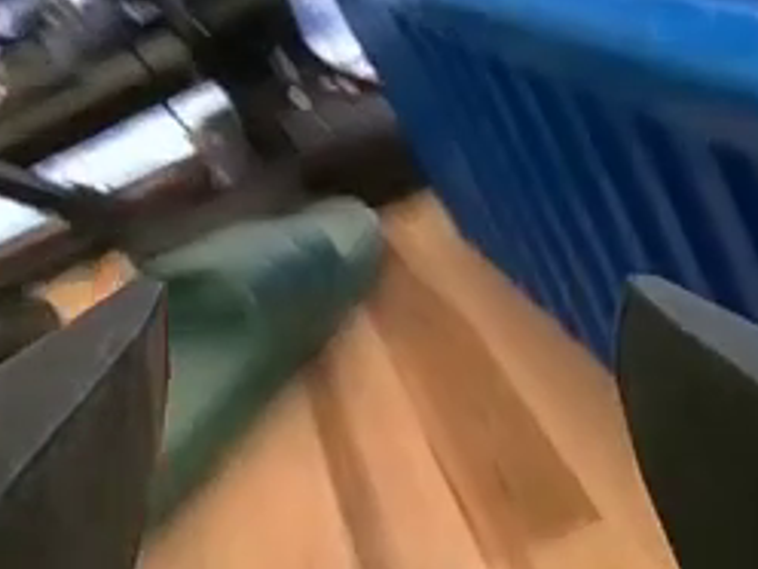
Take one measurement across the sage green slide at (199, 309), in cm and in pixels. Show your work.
Actual size ≈ 9.4 cm
Edges: (148, 264), (283, 384)
Size in the image = √((283 - 148)² + (384 - 264)²) = 181 px
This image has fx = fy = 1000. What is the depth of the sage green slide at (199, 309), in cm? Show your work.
Depth = focal length · actual size / size in the image = 1000 · 9.4 / 181 = 51.9 cm
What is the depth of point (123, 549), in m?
0.089
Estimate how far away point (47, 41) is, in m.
1.296
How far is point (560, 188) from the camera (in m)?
0.308
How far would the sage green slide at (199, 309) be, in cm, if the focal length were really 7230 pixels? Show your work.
Depth = focal length · actual size / size in the image = 7230 · 9.4 / 181 = 375.5 cm
